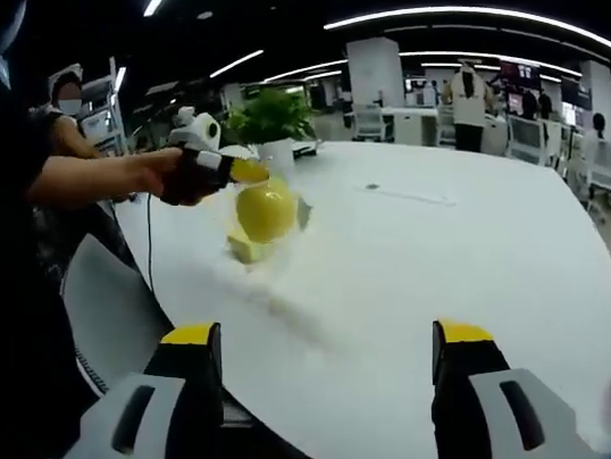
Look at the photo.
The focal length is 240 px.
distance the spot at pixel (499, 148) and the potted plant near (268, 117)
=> 2707 mm.
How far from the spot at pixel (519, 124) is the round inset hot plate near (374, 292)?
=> No round inset hot plate visible.
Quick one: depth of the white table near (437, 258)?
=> 357 mm.
